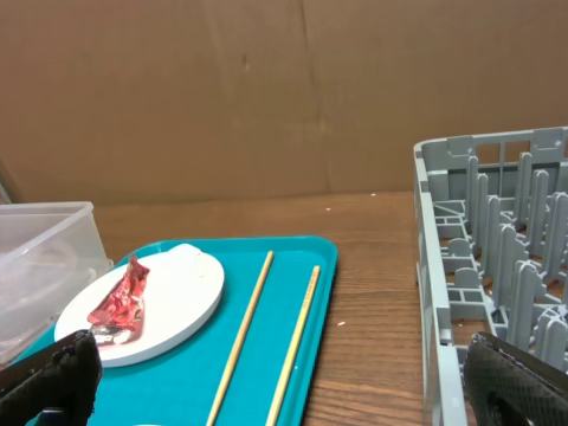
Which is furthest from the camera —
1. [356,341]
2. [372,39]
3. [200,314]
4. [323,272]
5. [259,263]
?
[372,39]

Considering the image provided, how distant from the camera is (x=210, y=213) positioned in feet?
2.19

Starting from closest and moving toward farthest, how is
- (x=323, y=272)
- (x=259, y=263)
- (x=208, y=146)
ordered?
1. (x=323, y=272)
2. (x=259, y=263)
3. (x=208, y=146)

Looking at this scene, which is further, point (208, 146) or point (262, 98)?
point (208, 146)

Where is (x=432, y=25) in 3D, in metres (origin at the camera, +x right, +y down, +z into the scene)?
(0.192, -0.243, 0.494)

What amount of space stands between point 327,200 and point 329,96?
162 millimetres

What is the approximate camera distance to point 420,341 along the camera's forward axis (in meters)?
0.33

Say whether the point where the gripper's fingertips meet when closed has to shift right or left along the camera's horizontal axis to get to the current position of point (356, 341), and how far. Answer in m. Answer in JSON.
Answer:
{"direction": "right", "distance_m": 0.066}

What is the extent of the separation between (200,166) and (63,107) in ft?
0.99

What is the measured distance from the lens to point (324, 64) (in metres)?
0.55

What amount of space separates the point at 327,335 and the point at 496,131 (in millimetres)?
386

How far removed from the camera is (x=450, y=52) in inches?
19.82

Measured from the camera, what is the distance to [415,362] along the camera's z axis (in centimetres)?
31.1

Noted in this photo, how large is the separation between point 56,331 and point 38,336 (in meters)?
0.05

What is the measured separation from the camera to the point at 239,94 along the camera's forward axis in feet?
2.00

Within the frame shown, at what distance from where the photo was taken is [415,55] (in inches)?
20.30

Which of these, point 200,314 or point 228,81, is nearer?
point 200,314

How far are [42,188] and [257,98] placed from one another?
58.4cm

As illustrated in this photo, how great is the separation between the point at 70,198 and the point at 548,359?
897mm

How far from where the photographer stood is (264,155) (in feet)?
2.13

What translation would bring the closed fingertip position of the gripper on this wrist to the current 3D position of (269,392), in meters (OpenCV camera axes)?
(-0.011, 0.109, 0.212)

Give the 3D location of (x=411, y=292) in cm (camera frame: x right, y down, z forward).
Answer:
(12.8, 8.0, 38.7)

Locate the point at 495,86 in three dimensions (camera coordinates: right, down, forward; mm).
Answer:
(280, -167, 508)

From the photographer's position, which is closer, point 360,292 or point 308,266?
point 360,292

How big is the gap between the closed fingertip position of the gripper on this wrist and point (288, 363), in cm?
24.7

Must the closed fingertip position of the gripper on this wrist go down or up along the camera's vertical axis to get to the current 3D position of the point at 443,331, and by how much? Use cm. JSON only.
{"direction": "down", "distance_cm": 2.8}

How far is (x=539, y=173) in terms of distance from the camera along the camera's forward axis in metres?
0.37
